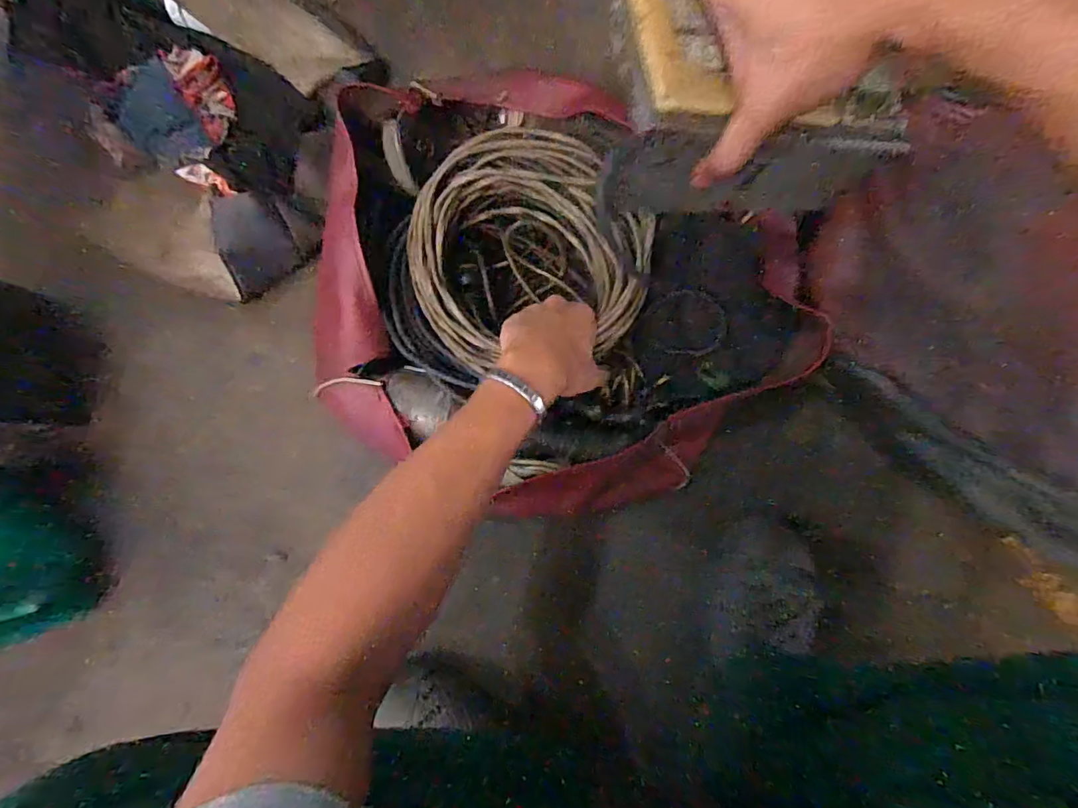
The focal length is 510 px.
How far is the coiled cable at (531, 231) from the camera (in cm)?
49.2
